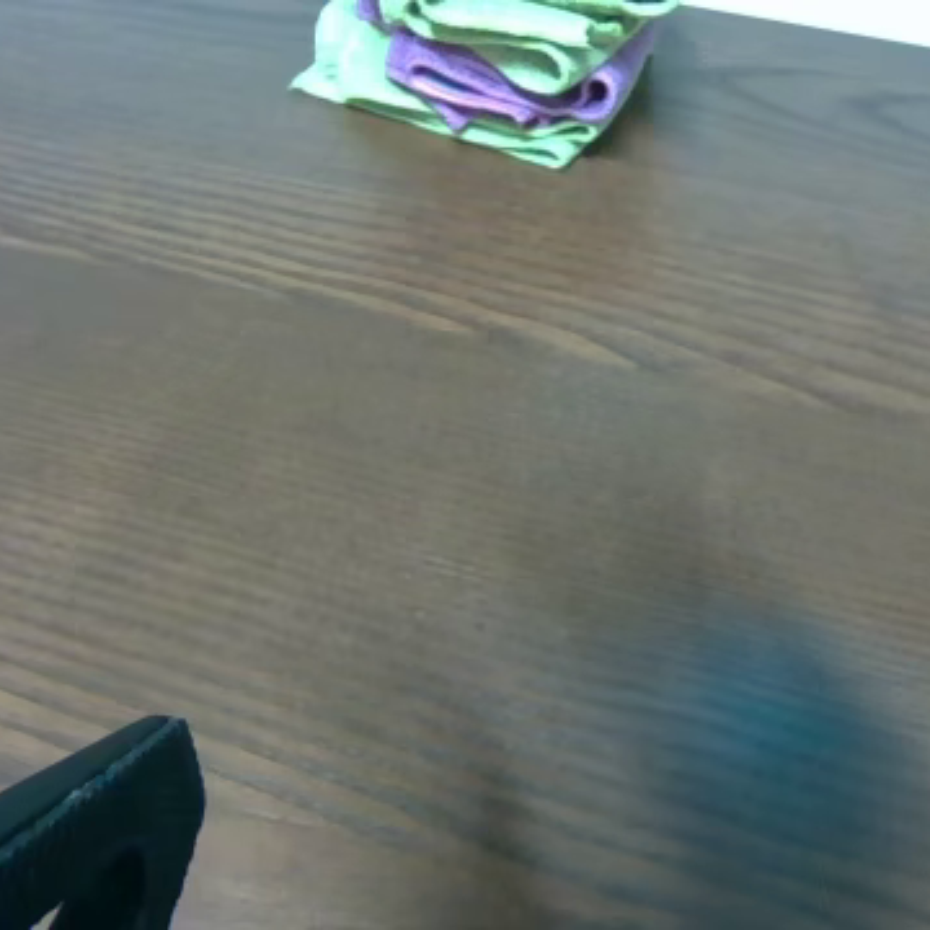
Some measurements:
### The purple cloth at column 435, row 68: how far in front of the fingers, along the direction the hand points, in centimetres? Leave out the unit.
34.2

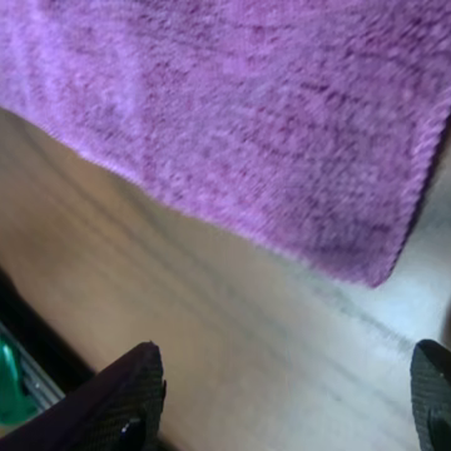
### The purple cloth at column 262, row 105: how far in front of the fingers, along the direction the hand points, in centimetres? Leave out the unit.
3.9

